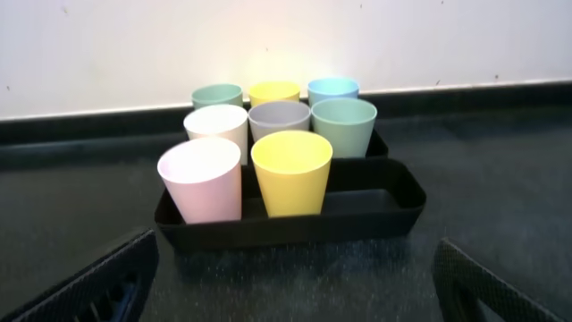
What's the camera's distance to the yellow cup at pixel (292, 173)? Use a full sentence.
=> From the viewpoint of this photo, the yellow cup at pixel (292, 173) is 0.249 m away.
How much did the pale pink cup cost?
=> I can't tell what it cost from this image.
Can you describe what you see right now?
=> I see pastel-coloured cups arranged in rows in black trays on a dark surface, with a pale wall behind them and parts of my gripper at the lower edges.
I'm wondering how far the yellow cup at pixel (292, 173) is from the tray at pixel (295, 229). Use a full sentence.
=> The real-world distance between the tray at pixel (295, 229) and the yellow cup at pixel (292, 173) is approximately 0.063 m.
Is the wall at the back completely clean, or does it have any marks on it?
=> It has a few small dark specks on it.
